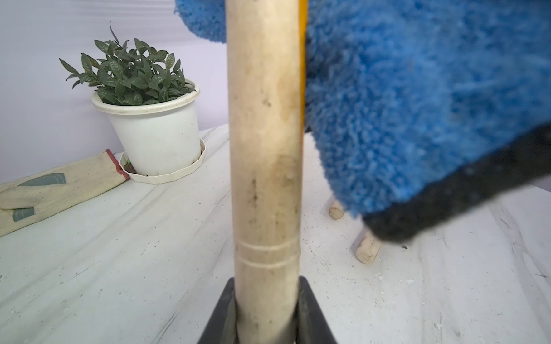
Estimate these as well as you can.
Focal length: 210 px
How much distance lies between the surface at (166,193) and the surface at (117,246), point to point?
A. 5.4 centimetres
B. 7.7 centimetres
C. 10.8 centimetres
C. 10.8 centimetres
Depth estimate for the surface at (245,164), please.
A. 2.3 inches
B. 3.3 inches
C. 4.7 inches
A. 2.3 inches
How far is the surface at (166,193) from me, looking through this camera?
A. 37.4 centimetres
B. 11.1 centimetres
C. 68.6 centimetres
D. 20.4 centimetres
A. 37.4 centimetres
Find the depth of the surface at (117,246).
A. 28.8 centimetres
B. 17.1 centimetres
A. 28.8 centimetres
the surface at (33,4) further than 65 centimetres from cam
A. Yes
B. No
B. No
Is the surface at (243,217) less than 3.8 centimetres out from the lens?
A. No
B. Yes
A. No
